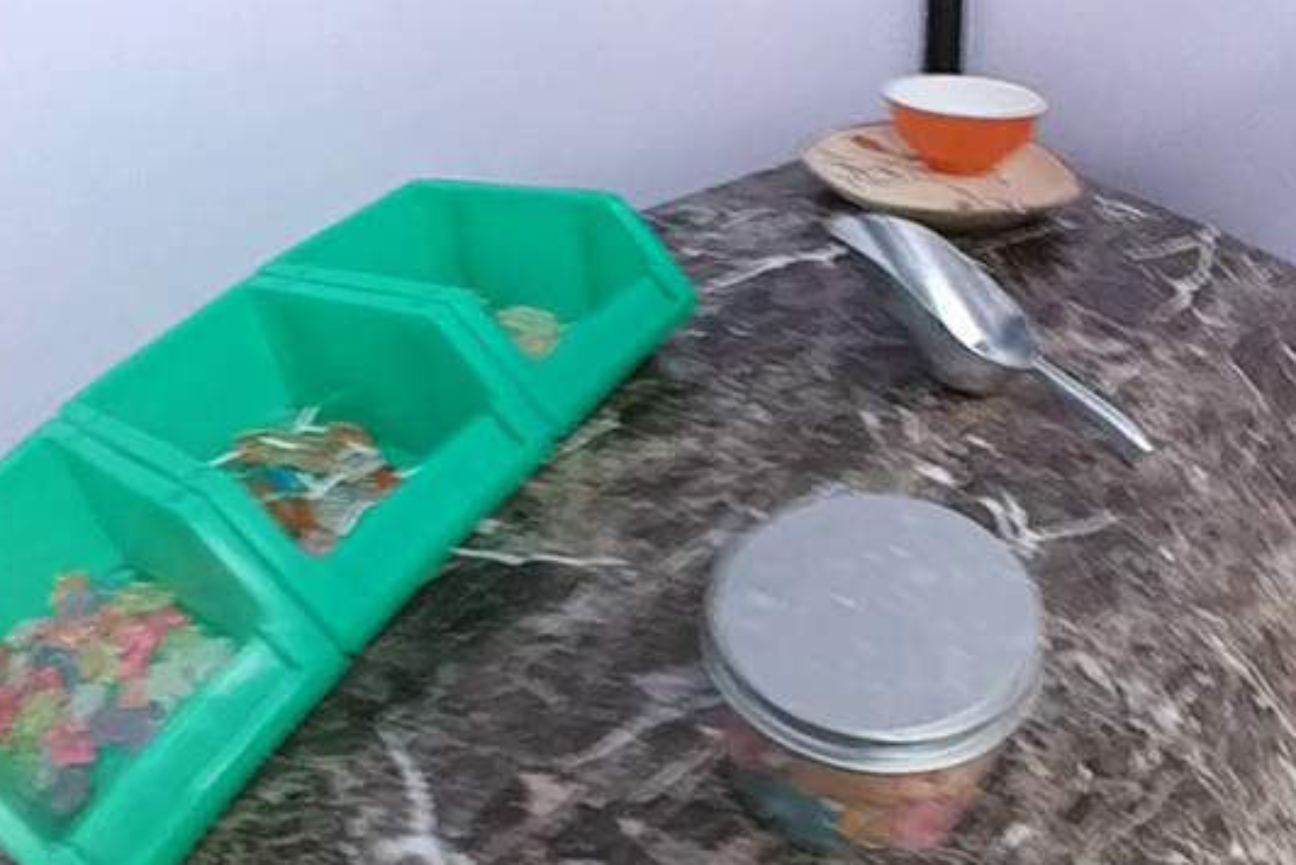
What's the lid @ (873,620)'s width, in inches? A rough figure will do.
approx. 3in
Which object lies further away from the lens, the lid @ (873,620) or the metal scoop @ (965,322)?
the metal scoop
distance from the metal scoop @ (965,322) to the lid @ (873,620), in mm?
approx. 198mm
